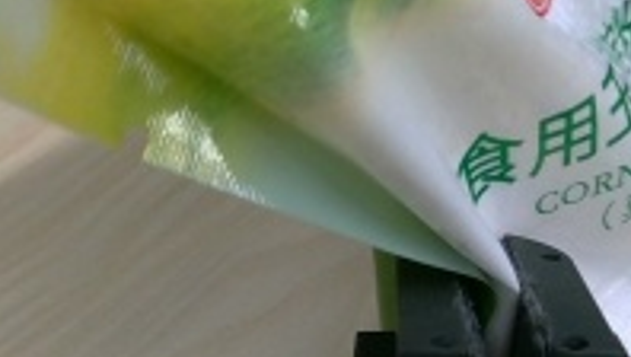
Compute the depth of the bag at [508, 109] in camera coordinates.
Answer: 3.6 inches
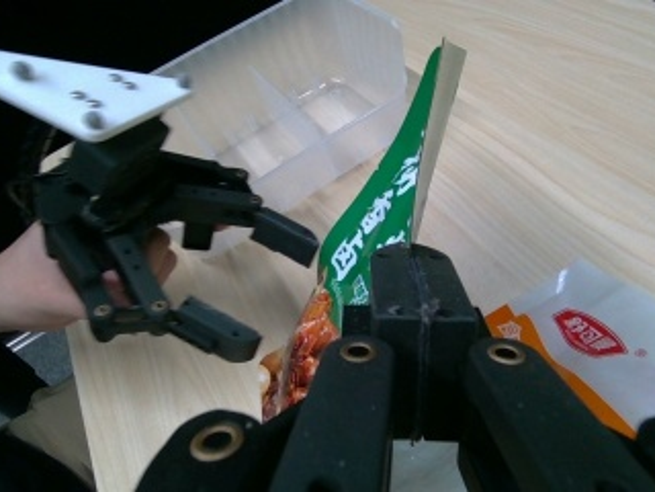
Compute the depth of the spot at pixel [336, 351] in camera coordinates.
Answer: 2.8 inches
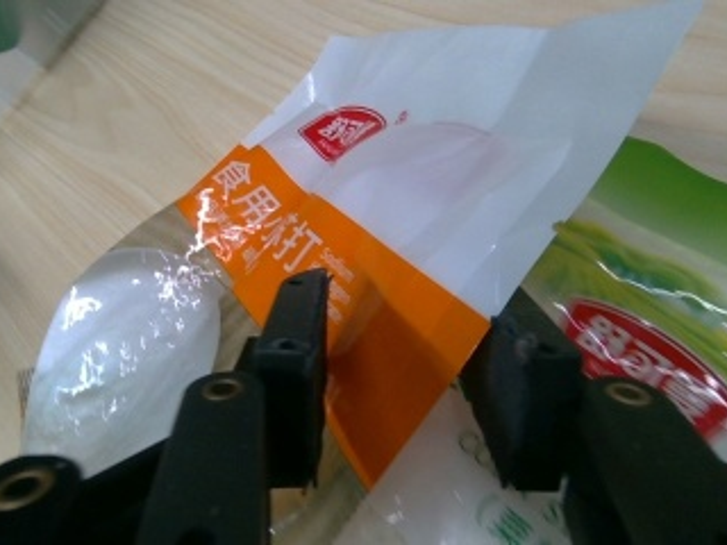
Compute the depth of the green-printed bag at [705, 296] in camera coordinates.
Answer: 4.7 inches
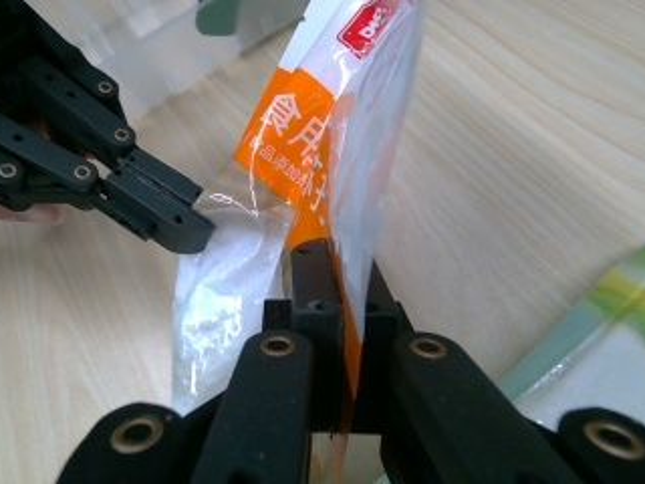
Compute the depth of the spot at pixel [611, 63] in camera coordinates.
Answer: 9.6 inches
